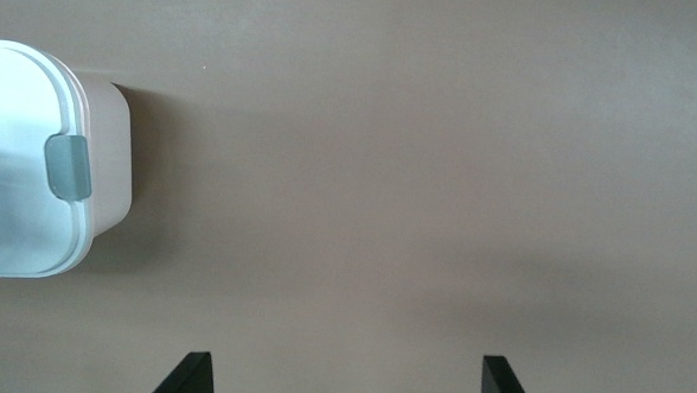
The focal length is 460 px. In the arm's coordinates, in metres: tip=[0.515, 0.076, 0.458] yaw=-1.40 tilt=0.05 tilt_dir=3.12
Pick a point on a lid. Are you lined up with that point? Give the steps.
Lid: pixel (45, 187)
Going straight down, the gripper lands at: (374, 188)
Error right in the image ~ -0.324 m
Error up in the image ~ 0.028 m
Image right, in the arm's axes = (cos(yaw), sin(yaw)) = (cos(-1.40), sin(-1.40)) = (0.170, -0.985)
Image up, in the arm's axes = (-sin(yaw), cos(yaw)) = (0.985, 0.170)
Move = error right * image right + error up * image up = -0.324 * (0.170, -0.985) + 0.028 * (0.985, 0.170) = (-0.028, 0.324) m
New position = tip + move = (0.515, 0.076) + (-0.028, 0.324) = (0.487, 0.400) m
Distance to move = sqrt((-0.028)**2 + 0.324**2) = 0.325 m
Lined up (within 0.02 m)? 0.325 >= 0.02, so no
